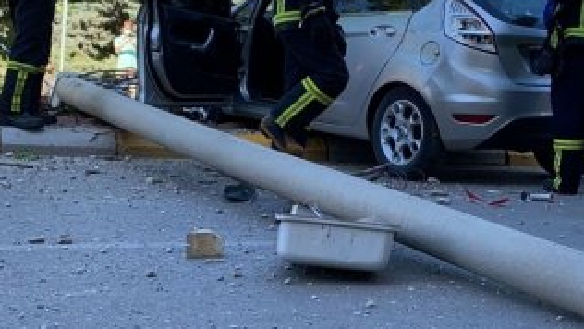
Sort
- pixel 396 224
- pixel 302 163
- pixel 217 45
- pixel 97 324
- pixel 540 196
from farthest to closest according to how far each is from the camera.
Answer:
pixel 217 45
pixel 540 196
pixel 302 163
pixel 396 224
pixel 97 324

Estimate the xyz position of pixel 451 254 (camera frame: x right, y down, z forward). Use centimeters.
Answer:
(65, 37, 471)

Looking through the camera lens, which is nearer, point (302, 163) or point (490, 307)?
point (490, 307)

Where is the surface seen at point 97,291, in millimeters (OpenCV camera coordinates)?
(-733, 481, 4557)

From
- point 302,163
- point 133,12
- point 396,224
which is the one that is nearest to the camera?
point 396,224

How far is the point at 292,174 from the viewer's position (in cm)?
573

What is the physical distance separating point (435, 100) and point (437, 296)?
342cm

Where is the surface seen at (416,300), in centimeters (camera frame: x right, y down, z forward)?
(48, 53, 450)

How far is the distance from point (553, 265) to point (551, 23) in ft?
11.8

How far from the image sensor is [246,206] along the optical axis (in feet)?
22.1

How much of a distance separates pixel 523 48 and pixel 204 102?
2.74m

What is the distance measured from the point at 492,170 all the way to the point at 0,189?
4.04 m

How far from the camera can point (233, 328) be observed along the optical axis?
13.2ft

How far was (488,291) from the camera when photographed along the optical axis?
15.4ft

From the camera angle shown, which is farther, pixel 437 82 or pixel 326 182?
pixel 437 82

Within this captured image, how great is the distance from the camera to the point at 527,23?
313 inches

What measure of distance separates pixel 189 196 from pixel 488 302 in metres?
2.96

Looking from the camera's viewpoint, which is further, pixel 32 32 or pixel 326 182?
pixel 32 32

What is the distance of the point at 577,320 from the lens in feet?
13.8

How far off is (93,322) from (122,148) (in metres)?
5.08

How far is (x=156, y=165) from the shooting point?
8.59m

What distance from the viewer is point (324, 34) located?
766cm

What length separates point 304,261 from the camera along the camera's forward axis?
15.3 feet
